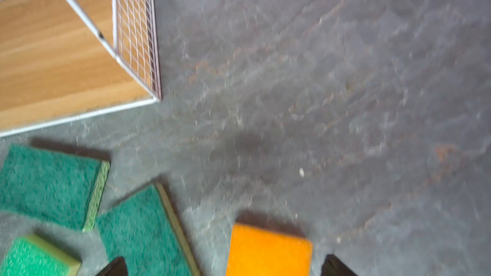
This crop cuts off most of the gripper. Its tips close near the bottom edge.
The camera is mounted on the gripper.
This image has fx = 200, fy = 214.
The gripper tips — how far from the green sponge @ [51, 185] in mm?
The Euclidean distance from the gripper fingertips to the green sponge @ [51, 185] is 216 mm.
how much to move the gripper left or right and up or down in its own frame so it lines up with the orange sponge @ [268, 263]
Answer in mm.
In gripper coordinates, pointing the fingers straight at the orange sponge @ [268, 263] calls for a shift of 42 mm to the right and 72 mm down.
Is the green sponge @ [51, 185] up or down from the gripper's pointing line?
To aim directly at the green sponge @ [51, 185], the end effector must shift, in its own frame, down.
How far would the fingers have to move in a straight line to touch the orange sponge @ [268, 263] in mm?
Measured at the fingertips, my distance to the orange sponge @ [268, 263] is 101 mm.
